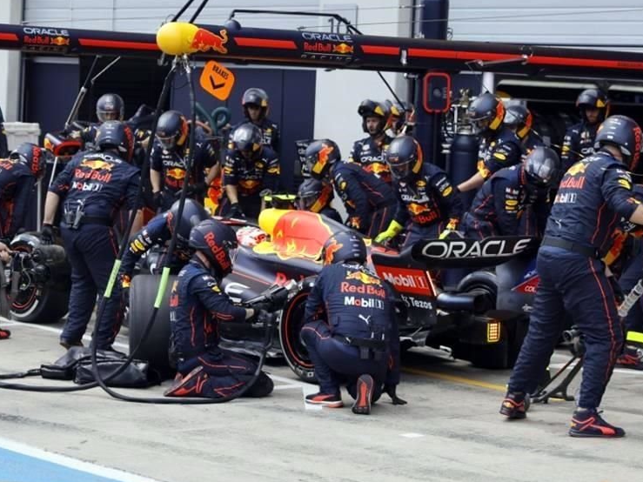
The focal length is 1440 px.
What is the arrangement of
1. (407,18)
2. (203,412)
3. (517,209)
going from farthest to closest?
1. (407,18)
2. (517,209)
3. (203,412)

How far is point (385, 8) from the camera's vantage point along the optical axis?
1920cm

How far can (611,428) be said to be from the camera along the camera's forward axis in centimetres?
946

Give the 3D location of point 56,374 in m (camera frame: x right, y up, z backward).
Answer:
(-2.04, -1.03, -11.03)

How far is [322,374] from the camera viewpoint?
1030cm

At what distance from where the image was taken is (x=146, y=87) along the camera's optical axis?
23.5 m

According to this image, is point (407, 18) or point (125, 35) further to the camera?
point (407, 18)

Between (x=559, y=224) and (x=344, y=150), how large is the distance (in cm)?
1027

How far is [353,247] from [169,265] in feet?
4.45

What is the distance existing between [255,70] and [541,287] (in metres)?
11.9

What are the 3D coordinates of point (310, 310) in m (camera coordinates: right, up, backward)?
(-0.08, -0.50, -10.48)

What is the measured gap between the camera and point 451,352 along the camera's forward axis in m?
12.8

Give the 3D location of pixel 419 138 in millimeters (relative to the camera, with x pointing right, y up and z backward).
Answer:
(972, 1011, -14269)

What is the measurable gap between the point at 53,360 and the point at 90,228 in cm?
119

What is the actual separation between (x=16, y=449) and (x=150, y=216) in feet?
21.6

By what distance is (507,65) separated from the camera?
1373 cm

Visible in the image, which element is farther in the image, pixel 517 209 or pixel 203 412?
pixel 517 209

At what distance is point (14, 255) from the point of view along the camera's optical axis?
13.8 metres

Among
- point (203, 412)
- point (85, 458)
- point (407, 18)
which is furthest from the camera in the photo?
point (407, 18)

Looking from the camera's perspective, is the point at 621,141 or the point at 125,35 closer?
the point at 621,141

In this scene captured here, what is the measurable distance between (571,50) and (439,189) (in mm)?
2323

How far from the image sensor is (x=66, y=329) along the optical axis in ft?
39.5

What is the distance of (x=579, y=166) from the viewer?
9747 mm
